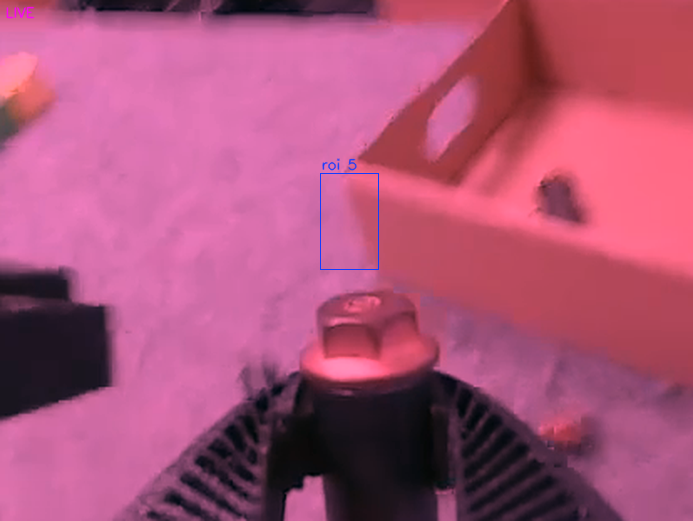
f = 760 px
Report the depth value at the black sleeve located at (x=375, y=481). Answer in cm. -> Roughly 11.9 cm from the viewpoint.
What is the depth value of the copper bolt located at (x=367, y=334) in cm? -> Maybe 11.2 cm.
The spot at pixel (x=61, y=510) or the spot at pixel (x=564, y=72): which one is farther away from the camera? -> It would be the spot at pixel (x=564, y=72).
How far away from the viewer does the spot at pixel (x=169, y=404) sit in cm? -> Somewhere near 34.1 cm.
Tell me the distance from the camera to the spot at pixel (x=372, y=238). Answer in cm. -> Close to 34.5 cm.
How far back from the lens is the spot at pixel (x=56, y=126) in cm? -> Close to 55.0 cm.
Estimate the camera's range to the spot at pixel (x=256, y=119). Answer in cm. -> Maybe 49.5 cm.
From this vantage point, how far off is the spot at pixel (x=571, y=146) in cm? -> About 39.3 cm.
